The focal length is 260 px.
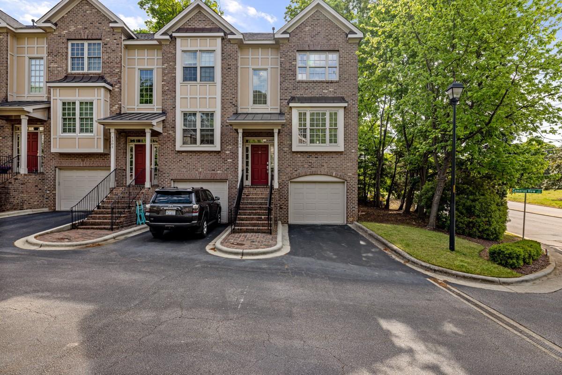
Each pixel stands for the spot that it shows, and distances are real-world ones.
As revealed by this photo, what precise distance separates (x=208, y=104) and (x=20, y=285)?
443 inches

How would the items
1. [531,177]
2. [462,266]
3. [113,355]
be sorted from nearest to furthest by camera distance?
[113,355] < [462,266] < [531,177]

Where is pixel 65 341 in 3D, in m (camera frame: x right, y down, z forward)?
(-2.95, 2.10, 3.62)

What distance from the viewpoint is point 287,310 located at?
4688mm

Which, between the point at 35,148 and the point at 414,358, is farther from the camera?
the point at 35,148

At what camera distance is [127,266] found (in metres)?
6.83

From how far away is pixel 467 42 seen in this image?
1159cm

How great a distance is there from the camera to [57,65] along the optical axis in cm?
1476

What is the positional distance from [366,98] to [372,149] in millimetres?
5076

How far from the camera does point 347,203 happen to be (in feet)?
46.3

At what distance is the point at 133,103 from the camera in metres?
15.2

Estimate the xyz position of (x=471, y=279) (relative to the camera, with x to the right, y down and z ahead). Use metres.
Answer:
(4.89, 2.35, 6.78)

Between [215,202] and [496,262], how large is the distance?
10.4m

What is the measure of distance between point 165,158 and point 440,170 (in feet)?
49.0

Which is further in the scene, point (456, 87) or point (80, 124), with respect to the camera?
point (80, 124)

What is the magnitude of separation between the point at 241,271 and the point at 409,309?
3787mm

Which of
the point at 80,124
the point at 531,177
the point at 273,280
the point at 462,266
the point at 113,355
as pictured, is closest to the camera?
the point at 113,355

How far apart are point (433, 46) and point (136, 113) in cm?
1558

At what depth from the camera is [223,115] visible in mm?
14430

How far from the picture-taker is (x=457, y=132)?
1134 cm

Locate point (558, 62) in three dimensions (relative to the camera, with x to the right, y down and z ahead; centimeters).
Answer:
(1101, -498, 1052)

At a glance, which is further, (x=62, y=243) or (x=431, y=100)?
(x=431, y=100)

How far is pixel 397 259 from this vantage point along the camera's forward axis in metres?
8.23
